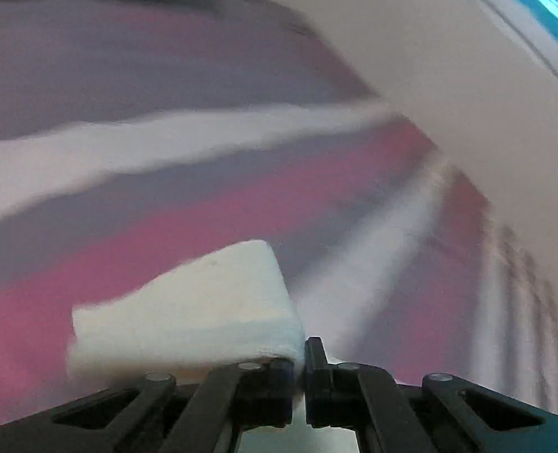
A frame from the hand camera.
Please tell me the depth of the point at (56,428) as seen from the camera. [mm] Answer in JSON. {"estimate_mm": 64}
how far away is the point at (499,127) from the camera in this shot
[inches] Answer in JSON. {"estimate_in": 37.5}
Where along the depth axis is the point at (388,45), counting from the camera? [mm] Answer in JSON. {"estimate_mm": 1003}
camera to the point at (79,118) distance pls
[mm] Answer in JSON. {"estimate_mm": 265}
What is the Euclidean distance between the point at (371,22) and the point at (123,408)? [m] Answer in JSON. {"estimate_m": 1.126}
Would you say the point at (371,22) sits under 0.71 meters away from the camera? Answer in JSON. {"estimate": false}
